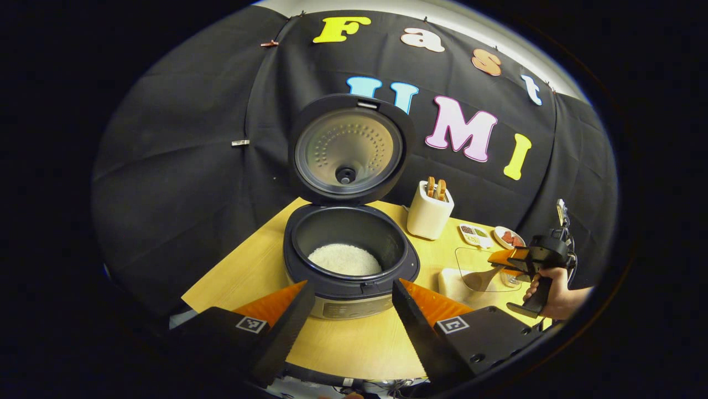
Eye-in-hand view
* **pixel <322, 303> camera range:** 19.9 centimeters
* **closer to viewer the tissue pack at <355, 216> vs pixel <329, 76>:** not found
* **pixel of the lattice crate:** lattice crate not found
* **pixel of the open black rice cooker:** <349, 260>
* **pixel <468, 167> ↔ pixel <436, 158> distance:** 17.9 centimeters
